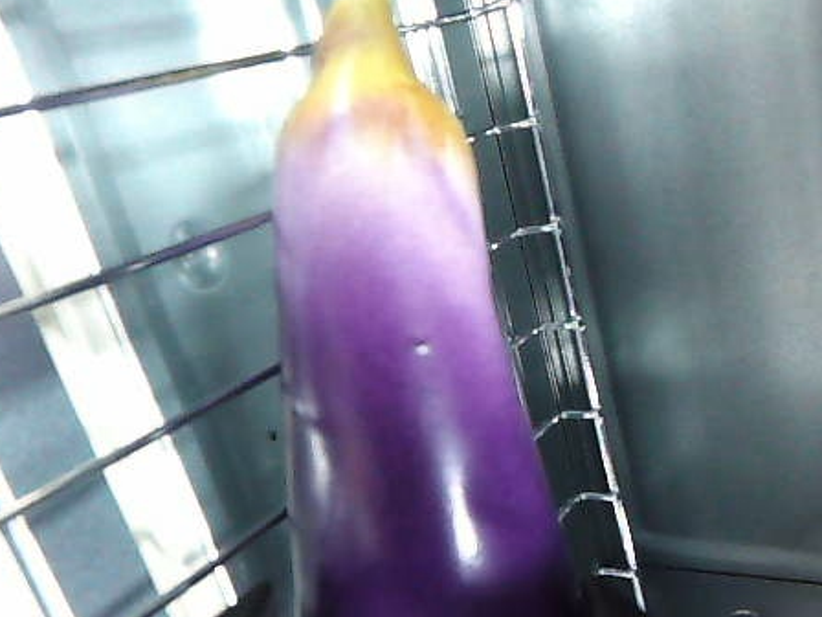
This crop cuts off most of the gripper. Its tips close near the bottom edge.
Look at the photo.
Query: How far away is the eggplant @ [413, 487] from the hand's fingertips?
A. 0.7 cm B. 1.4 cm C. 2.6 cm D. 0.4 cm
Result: C
